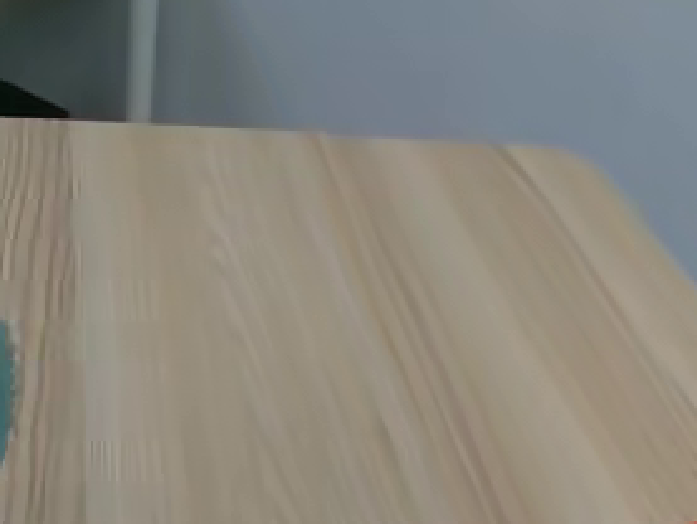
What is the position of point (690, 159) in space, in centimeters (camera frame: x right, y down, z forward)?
(34.2, -10.3, 95.4)

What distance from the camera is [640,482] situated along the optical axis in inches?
19.18

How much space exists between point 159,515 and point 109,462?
3.9 cm

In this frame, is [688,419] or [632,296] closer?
[688,419]

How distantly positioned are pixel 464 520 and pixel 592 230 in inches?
12.77

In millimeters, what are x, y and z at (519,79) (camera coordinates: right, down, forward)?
(178, -188, 1016)

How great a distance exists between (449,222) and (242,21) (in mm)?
580

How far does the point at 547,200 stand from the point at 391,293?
0.651ft

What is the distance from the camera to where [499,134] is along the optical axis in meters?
1.05

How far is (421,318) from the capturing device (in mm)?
585

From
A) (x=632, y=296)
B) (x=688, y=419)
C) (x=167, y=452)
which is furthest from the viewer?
(x=632, y=296)

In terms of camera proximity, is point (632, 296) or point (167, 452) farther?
point (632, 296)

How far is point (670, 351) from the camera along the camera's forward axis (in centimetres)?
59.2

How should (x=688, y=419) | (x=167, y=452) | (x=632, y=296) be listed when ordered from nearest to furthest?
(x=167, y=452)
(x=688, y=419)
(x=632, y=296)

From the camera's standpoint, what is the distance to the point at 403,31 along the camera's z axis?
106.6 cm

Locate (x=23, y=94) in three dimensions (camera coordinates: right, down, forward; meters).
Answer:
(-0.383, -0.199, 1.265)

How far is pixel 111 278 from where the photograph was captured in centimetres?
57.5

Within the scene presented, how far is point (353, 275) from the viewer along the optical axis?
615 mm

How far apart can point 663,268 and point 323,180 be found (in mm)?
250

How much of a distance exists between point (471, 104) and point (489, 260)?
0.44 meters

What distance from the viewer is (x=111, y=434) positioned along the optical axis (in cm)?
47.1

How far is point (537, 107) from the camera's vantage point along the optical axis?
1019 mm
